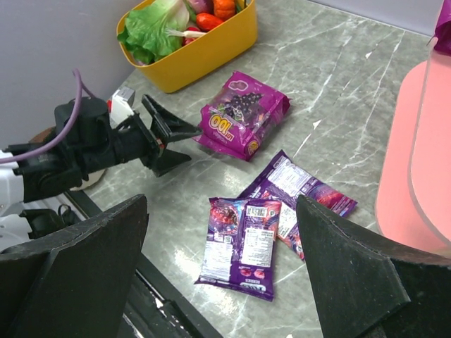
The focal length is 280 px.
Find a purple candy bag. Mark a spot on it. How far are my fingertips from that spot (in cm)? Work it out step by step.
Where the fingertips would meet: pixel (220, 201), depth ≈ 14.9 cm
Purple candy bag: pixel (238, 264), depth ≈ 46.7 cm
Forward = object depth - fingertip depth = 46.7 - 14.9 = 31.8 cm
Right of the fingertips ≈ 1.9 cm
Down from the fingertips ≈ 14.5 cm
Total distance = √(forward² + right² + down²) = √(31.8² + 1.9² + 14.5²) = 35.0 cm
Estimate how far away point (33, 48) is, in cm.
58.4
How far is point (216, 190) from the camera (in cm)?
56.0
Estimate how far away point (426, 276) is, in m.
0.049
